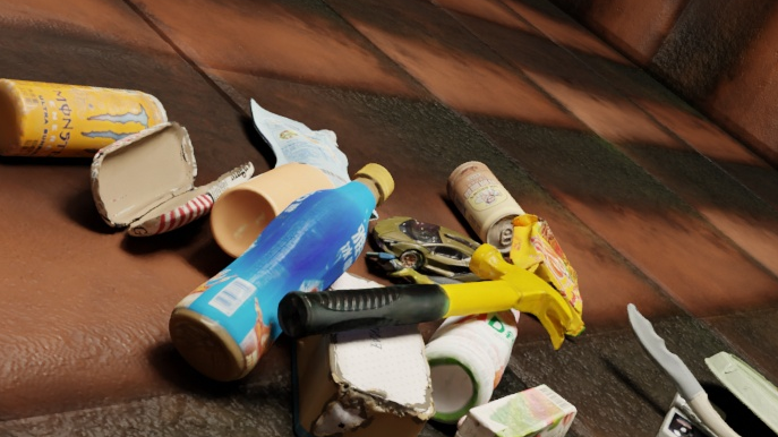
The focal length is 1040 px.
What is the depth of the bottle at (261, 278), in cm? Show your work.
Opposite edges: (384, 167), (188, 363)
Actual size ≈ 20.1 cm
Size in pixels = √((384 − 188)² + (363 − 167)²) = 277 px
Distance = focal length × actual size / size in pixels = 1040 × 20.1 / 277 = 75.5 cm
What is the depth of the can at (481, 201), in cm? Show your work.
Opposite edges: (451, 172), (510, 249)
Actual size ≈ 11.3 cm
Size in pixels = √((510 − 451)² + (249 − 172)²) = 97 px
Distance = focal length × actual size / size in pixels = 1040 × 11.3 / 97 = 121.2 cm
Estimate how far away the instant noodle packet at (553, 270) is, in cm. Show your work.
Opposite edges: (513, 218), (580, 332)
Actual size ≈ 14.2 cm
Size in pixels = √((580 − 513)² + (332 − 218)²) = 132 px
Distance = focal length × actual size / size in pixels = 1040 × 14.2 / 132 = 111.9 cm
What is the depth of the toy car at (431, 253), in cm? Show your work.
Opposite edges: (368, 238), (481, 244)
Actual size ≈ 11.5 cm
Size in pixels = √((481 − 368)² + (244 − 238)²) = 113 px
Distance = focal length × actual size / size in pixels = 1040 × 11.5 / 113 = 105.8 cm
